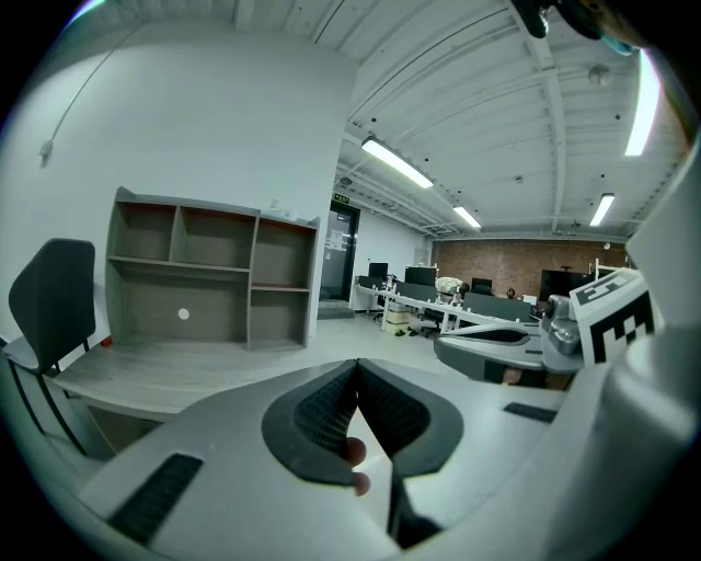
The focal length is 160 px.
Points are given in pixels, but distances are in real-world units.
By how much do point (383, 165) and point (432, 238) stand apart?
147.74 inches

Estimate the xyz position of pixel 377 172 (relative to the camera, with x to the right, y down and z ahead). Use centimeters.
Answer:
(44.0, -184.4, 256.1)

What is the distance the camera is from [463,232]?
4422mm

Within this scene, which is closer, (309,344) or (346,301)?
(309,344)

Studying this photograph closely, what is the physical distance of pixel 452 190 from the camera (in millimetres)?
2712

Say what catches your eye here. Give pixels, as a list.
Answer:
- desk (164, 368)

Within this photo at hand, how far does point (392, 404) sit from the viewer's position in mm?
72

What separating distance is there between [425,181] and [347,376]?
2554 millimetres

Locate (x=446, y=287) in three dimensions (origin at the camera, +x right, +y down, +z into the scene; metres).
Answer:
(1.961, 0.180, 3.166)

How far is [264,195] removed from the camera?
2.177ft

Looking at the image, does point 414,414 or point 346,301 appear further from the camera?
point 346,301

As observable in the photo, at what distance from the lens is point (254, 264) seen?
68.4cm

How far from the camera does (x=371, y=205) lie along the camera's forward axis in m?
3.74

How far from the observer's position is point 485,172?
6.236 ft

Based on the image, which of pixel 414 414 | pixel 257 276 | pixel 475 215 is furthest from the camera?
pixel 475 215

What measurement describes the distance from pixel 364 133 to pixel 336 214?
2.18m

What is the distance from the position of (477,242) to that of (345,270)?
394.4 cm

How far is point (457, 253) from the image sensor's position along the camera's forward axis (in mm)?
4663
